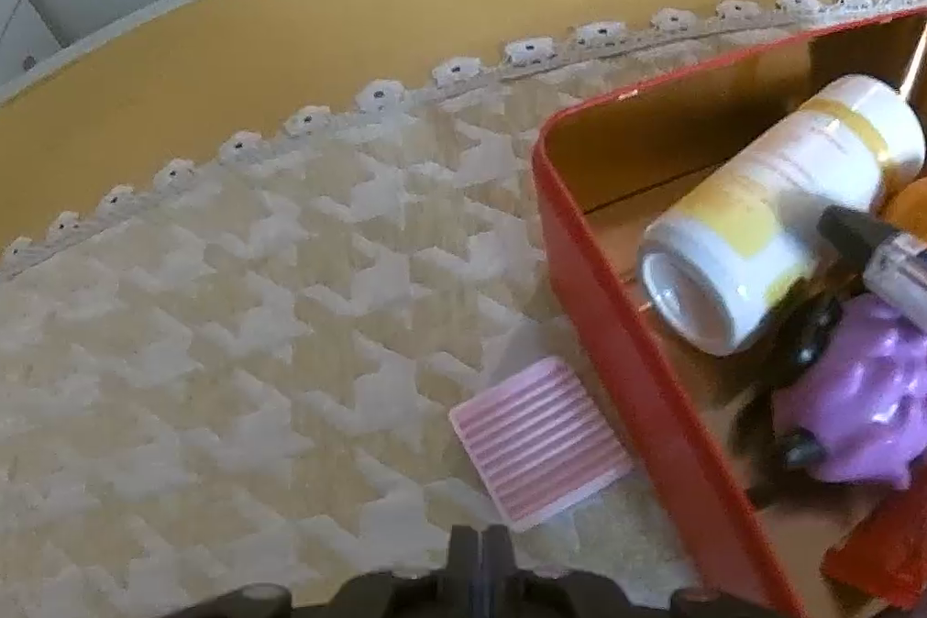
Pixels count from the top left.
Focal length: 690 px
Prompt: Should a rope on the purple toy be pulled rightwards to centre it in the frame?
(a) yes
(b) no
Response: (b)

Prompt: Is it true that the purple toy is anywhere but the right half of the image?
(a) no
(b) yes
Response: (a)

